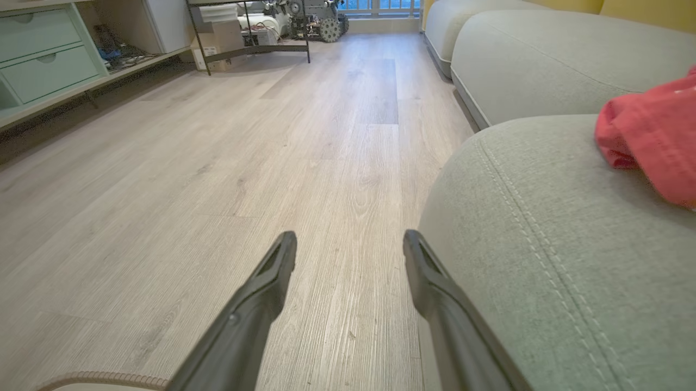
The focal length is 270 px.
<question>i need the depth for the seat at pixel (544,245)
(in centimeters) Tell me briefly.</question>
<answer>The depth of the seat at pixel (544,245) is 17.5 centimeters.</answer>
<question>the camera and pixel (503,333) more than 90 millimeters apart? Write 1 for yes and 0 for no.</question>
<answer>1</answer>
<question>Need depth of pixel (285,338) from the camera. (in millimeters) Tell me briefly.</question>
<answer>Pixel (285,338) is at a depth of 472 millimeters.</answer>
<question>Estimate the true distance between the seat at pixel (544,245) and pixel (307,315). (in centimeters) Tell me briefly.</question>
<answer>As the crow flies, the seat at pixel (544,245) to pixel (307,315) is 42.8 centimeters.</answer>
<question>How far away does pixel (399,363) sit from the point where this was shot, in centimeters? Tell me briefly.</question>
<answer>Pixel (399,363) is at a depth of 43.3 centimeters.</answer>
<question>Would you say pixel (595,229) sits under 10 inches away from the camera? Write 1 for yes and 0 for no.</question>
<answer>1</answer>
